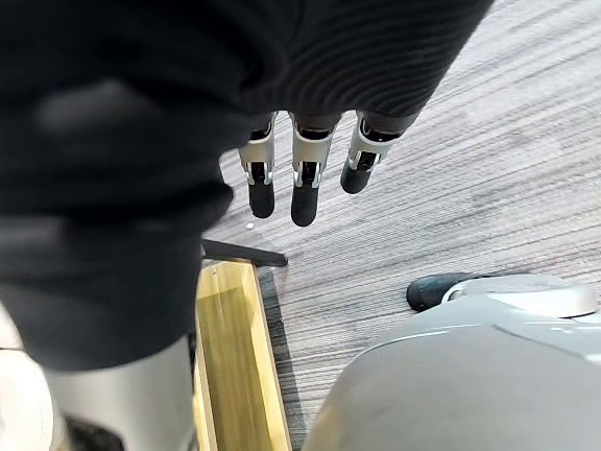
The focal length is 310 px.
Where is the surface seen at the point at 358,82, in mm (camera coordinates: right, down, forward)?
(13, -33, 74)

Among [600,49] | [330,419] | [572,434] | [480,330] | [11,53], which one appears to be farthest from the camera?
[600,49]

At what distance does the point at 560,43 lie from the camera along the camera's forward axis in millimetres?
485

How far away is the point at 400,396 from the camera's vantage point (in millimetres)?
112

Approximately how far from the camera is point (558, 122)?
0.47 metres

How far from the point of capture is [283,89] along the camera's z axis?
71 mm

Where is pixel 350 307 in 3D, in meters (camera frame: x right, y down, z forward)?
(0.089, 0.149, 0.572)

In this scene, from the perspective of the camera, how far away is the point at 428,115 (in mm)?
558

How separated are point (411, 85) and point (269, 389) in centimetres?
54.5

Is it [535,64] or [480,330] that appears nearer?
[480,330]

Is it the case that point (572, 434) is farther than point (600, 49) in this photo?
No

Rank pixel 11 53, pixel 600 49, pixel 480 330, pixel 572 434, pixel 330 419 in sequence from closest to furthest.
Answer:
pixel 11 53, pixel 572 434, pixel 330 419, pixel 480 330, pixel 600 49

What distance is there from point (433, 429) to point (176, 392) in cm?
7.6

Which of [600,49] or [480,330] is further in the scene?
[600,49]

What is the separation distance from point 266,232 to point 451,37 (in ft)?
2.03

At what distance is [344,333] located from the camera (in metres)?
0.57

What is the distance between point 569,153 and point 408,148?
0.716 feet

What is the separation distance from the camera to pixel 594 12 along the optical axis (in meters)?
0.47

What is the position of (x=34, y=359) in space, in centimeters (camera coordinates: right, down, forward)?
(-4.2, 2.1, 4.7)

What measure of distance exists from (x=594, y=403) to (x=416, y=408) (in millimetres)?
49

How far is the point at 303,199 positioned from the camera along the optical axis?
0.17 meters

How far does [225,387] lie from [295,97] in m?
0.58

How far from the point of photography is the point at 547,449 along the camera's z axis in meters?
0.08
